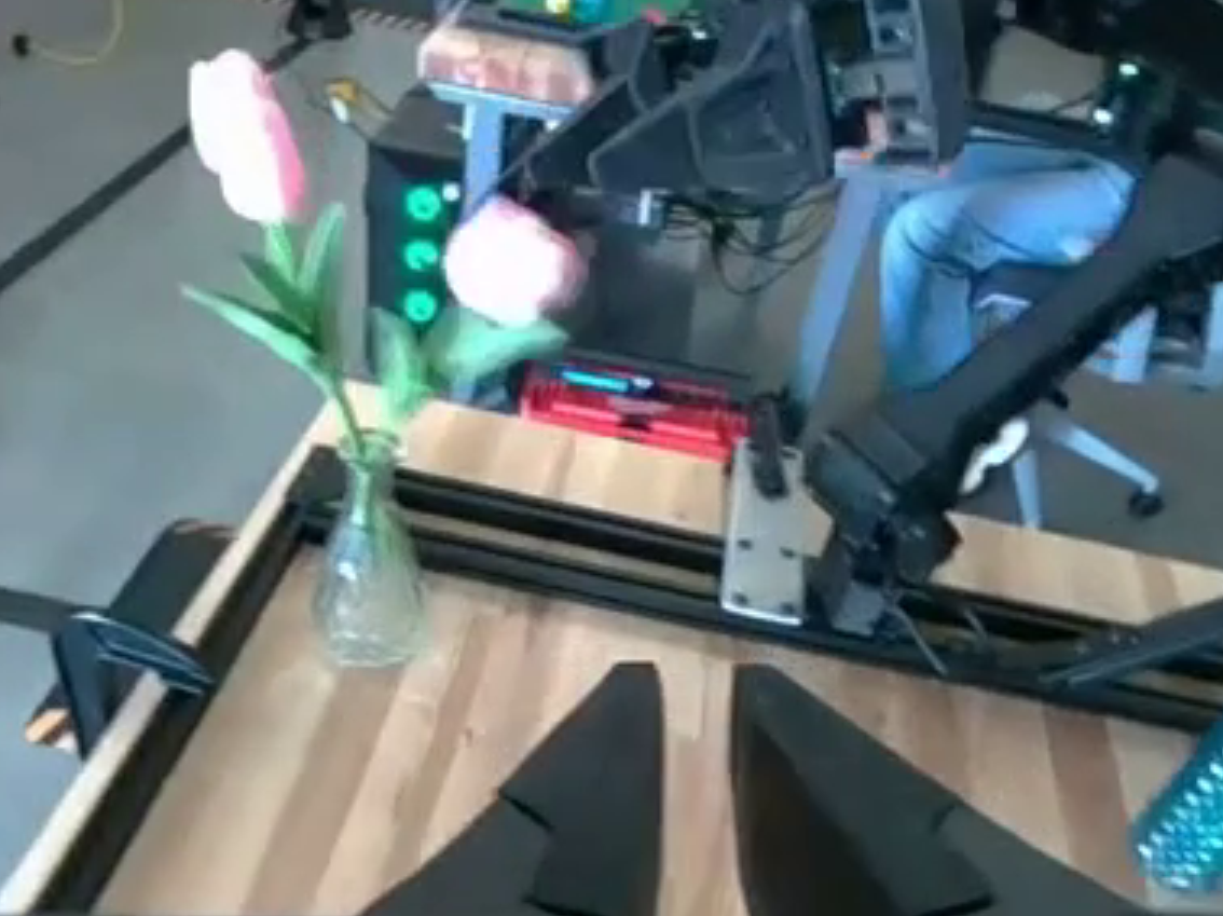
**wondering how long the pink tulip at (247,144) is
[inches] Round it. Say it as you would aloud.**
Three inches

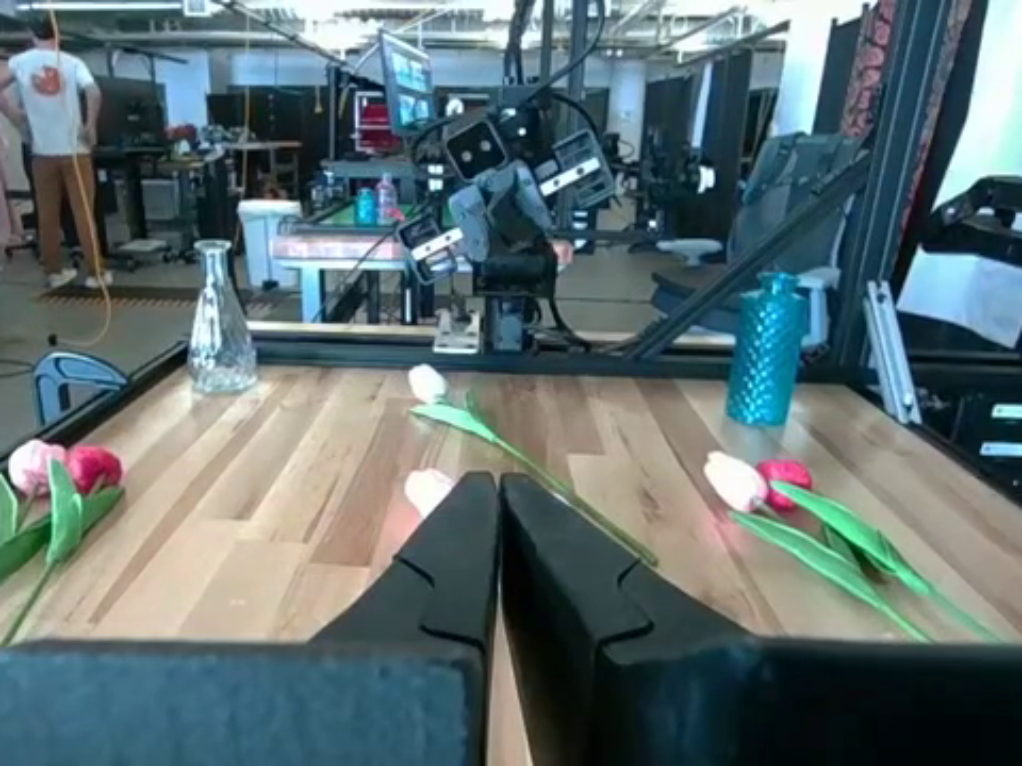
**wondering how long the blue vase at (771,326) is
[inches] Round it. Say it as you would aloud.**
Five inches

